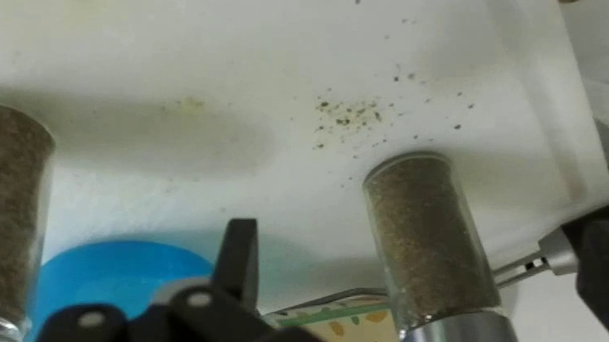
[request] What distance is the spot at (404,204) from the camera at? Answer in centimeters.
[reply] 25.0 centimeters
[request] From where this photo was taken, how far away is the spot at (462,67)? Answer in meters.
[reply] 0.223 meters
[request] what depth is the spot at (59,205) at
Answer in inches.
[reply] 10.3 inches
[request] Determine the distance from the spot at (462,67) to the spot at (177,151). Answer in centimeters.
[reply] 11.5 centimeters
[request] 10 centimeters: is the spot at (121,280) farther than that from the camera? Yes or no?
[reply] yes
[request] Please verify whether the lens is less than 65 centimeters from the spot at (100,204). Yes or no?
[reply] yes
